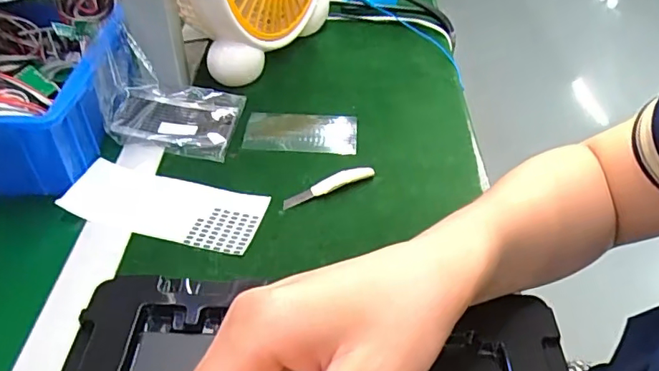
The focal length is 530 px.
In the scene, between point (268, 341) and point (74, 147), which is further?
point (74, 147)

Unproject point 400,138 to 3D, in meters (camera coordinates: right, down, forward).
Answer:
(0.070, -0.046, 0.521)

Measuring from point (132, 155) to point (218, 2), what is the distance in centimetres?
16.2

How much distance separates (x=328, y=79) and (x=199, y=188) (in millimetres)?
207

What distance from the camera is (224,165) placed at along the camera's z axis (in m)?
0.483

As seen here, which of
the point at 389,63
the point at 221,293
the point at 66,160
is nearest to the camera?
the point at 221,293

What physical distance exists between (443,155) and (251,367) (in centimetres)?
36.6

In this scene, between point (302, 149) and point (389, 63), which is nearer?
point (302, 149)

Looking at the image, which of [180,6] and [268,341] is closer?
[268,341]

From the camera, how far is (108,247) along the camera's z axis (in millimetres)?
410

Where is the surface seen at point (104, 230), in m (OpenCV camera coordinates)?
(-0.177, 0.035, 0.421)

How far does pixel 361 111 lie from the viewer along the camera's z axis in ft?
1.805

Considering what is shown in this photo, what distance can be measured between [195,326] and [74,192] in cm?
19.9

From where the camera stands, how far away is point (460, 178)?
484 mm

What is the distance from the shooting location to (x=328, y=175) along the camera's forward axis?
47.3cm

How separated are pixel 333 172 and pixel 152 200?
0.157 metres

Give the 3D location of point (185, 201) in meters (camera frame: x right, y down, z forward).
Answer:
(-0.121, 0.014, 0.450)

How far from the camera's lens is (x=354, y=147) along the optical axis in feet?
1.645

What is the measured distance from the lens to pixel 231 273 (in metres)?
0.399

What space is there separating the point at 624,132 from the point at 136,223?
0.369m

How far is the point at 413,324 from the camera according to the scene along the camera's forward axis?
192mm

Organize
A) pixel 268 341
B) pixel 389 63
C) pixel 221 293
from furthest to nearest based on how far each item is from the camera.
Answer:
1. pixel 389 63
2. pixel 221 293
3. pixel 268 341

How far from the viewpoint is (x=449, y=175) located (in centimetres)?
48.6
